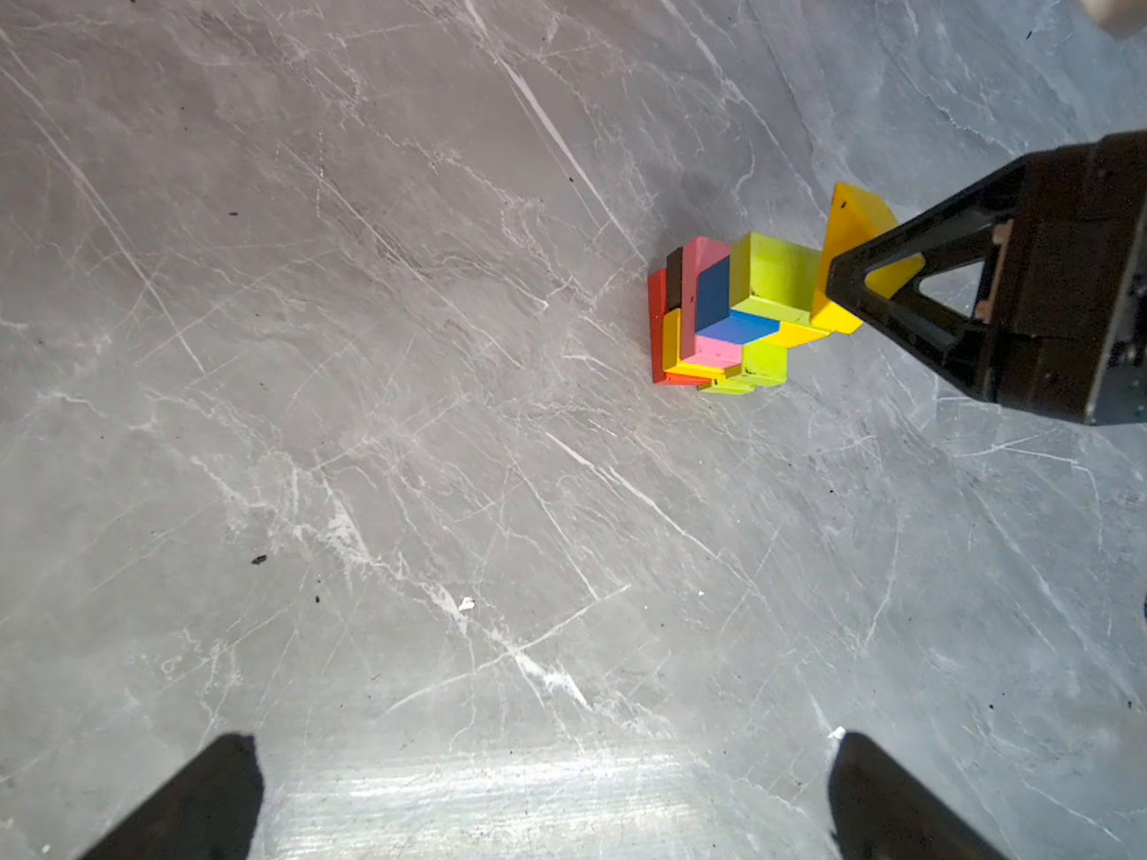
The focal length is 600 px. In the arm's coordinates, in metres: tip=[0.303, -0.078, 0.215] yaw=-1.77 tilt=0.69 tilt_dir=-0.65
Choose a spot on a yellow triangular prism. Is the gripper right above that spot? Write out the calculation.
Yellow triangular prism: pixel (852, 225)
Where the gripper would land: (392, 606)
Error right in the image ≈ 0.167 m
Error up in the image ≈ 0.150 m
Image right, in the arm's axes = (cos(yaw), sin(yaw)) = (cos(-1.77), sin(-1.77)) = (-0.198, -0.980)
Image up, in the arm's axes = (-sin(yaw), cos(yaw)) = (0.980, -0.198)
Move = error right × image right + error up × image up = 0.167 × (-0.198, -0.980) + 0.150 × (0.980, -0.198) = (0.114, -0.193) m
Target = tip + move = (0.303, -0.078) + (0.114, -0.193) = (0.417, -0.271) m
Length of the move = √(0.114² + (-0.193)²) = 0.224 m
Lined up (within 0.02 m)? 0.224 ≥ 0.02, so no
